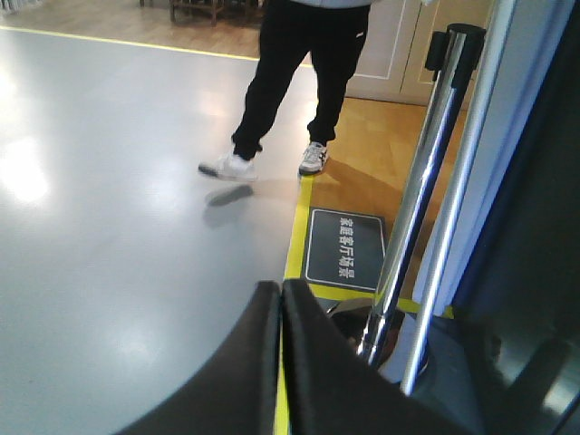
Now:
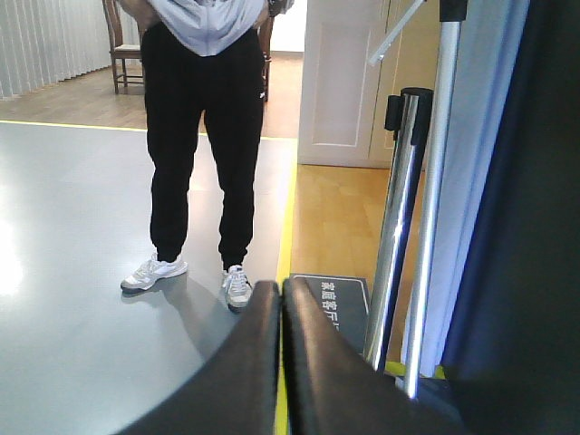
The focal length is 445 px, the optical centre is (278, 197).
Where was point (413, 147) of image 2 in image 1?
[453, 90]
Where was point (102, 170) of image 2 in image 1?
[127, 89]
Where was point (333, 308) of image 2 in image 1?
[350, 244]
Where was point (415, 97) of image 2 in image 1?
[462, 35]
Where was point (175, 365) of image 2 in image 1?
[195, 285]
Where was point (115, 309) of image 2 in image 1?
[140, 228]
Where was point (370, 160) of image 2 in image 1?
[401, 95]
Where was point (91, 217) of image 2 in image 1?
[117, 137]
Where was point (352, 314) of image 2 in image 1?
[367, 250]
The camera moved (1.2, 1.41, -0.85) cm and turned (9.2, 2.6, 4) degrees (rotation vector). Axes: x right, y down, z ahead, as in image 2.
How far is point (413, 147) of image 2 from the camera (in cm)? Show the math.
In image 1: (453, 90)
Lens distortion: small
Without the rotation = (453, 90) rotated by (-9.2, -2.6, -4) degrees = (421, 154)
Disparity in x = 421 - 413 = 8 px, too small to triangulate
Depth by eye: about 88.8 cm
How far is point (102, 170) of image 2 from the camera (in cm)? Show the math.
In image 1: (127, 89)
Lens distortion: small
Without the rotation = (127, 89) rotated by (-9.2, -2.6, -4) degrees = (103, 173)
Disparity in y = 173 - 170 = 3 px, too small to triangulate
Depth by eye: about 266.9 cm
